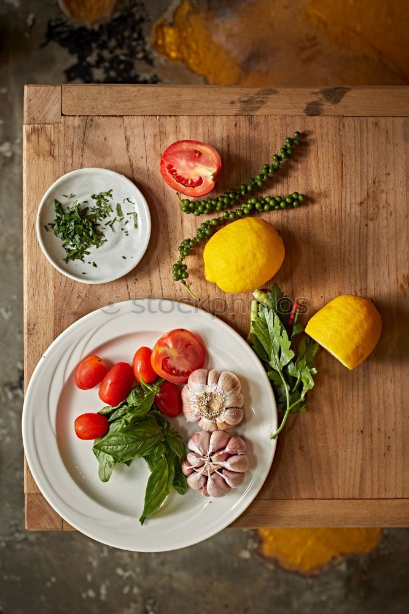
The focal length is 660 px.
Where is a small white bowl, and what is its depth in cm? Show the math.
Pixel: (114, 237)
Edge pixels: (77, 169), (116, 279)
Apparent size = √((116 - 77)² + (279 - 169)²) = 117 px
Physical size ≈ 11.4 cm
Depth = focal length × physical size / apparent size = 660 × 11.4 / 117 = 64.3 cm
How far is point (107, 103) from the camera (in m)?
0.662
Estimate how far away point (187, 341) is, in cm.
64.0
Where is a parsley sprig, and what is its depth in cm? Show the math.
Pixel: (281, 351)
Edge pixels: (268, 292), (296, 411)
Apparent size = √((296 - 268)² + (411 - 292)²) = 122 px
Physical size ≈ 12.0 cm
Depth = focal length × physical size / apparent size = 660 × 12.0 / 122 = 64.9 cm
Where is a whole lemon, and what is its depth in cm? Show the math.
Pixel: (243, 255)
Edge pixels: (206, 278), (278, 234)
Apparent size = √((278 - 206)² + (278 - 234)²) = 84 px
Physical size ≈ 7.8 cm
Depth = focal length × physical size / apparent size = 660 × 7.8 / 84 = 61.3 cm
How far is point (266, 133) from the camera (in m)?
0.667
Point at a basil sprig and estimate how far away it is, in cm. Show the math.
Pixel: (143, 443)
Edge pixels: (126, 399), (163, 502)
Apparent size = √((163 - 126)² + (502 - 399)²) = 109 px
Physical size ≈ 10.4 cm
Depth = focal length × physical size / apparent size = 660 × 10.4 / 109 = 63.0 cm
